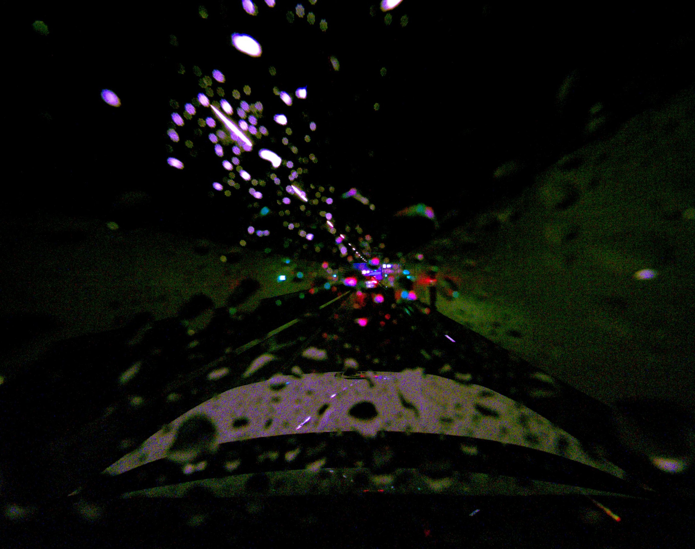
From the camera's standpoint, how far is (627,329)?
8.73ft

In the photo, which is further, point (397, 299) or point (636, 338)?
point (397, 299)

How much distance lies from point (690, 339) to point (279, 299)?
1584 cm

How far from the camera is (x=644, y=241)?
248 centimetres

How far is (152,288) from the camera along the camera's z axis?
8619 millimetres

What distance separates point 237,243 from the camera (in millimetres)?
13780

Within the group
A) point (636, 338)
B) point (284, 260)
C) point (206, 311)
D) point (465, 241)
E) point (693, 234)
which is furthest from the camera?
point (284, 260)

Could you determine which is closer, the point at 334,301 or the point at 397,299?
the point at 334,301

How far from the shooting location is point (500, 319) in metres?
5.29

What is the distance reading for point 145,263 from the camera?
27.4ft

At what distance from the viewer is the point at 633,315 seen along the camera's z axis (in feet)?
8.54

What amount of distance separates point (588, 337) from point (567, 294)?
574 millimetres

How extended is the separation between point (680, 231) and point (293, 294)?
64.1 ft

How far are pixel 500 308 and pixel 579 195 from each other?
2.63m

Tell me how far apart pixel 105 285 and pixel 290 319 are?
16.7 feet

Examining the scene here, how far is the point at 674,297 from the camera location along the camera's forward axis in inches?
88.7

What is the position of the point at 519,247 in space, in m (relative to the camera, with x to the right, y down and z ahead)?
(2.90, -0.43, 4.52)

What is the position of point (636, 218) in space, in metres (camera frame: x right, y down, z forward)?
(2.80, -0.53, 2.56)

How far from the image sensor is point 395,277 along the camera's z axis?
29036 millimetres

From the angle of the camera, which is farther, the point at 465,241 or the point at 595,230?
the point at 465,241

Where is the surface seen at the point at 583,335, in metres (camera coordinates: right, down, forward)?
(2.84, 0.76, 3.20)

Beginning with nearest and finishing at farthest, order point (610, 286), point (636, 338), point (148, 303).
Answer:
point (636, 338), point (610, 286), point (148, 303)

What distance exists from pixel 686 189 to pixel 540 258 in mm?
1880
